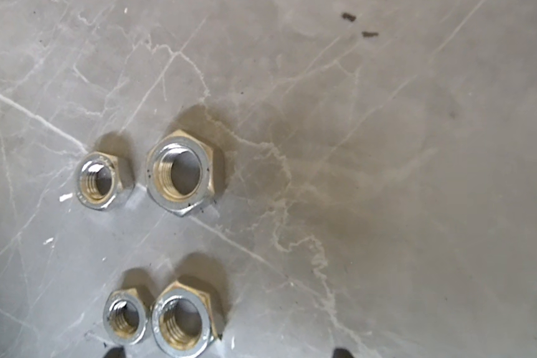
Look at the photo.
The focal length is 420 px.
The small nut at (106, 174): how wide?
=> 0.9 inches
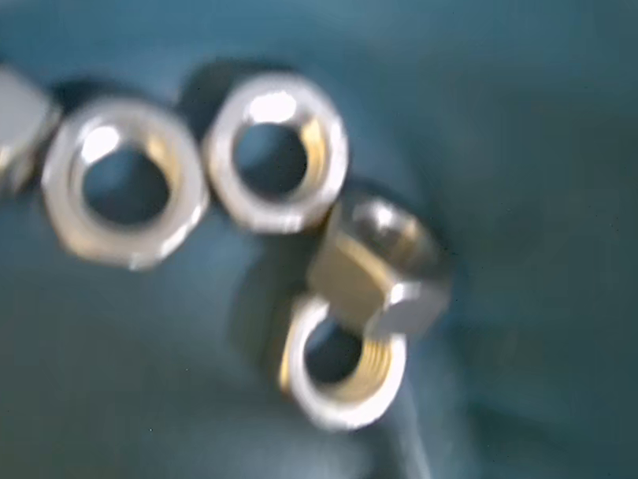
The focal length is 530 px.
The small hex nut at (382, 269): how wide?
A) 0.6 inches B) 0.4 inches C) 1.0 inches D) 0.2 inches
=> C) 1.0 inches
